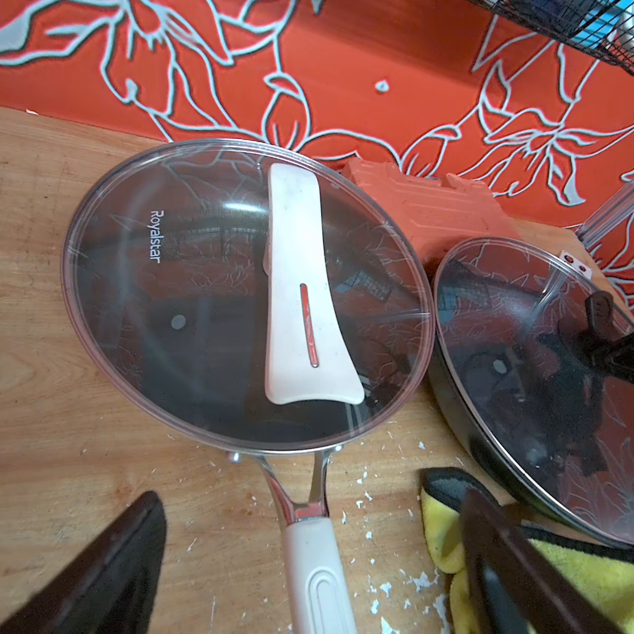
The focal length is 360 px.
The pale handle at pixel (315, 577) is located 12 centimetres from the end effector's fingertips.
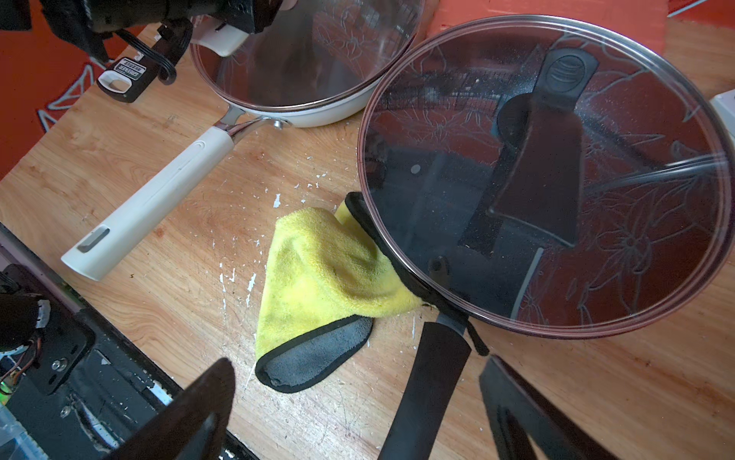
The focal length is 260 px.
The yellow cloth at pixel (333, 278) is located 13 centimetres from the end effector's fingertips.
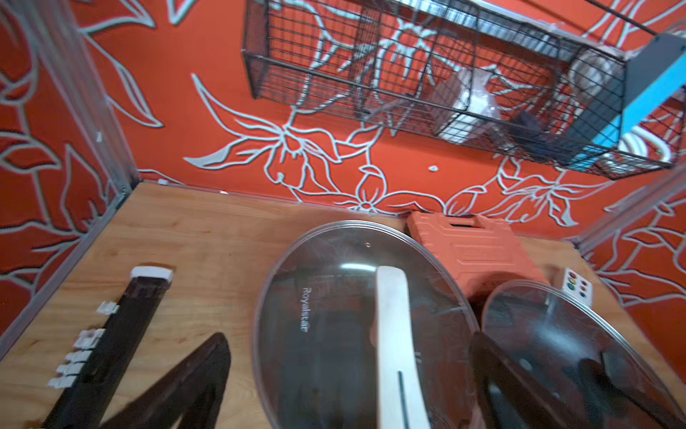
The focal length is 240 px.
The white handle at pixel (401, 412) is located 18 centimetres from the end effector's fingertips.
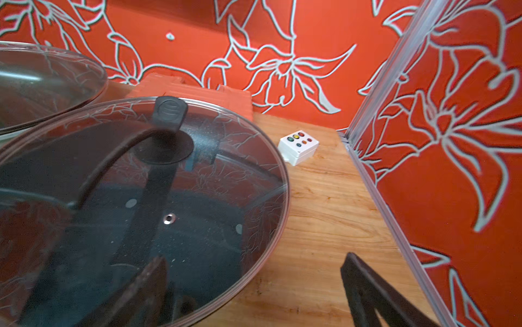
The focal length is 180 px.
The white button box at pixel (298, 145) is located 33 centimetres from the end effector's fingertips.
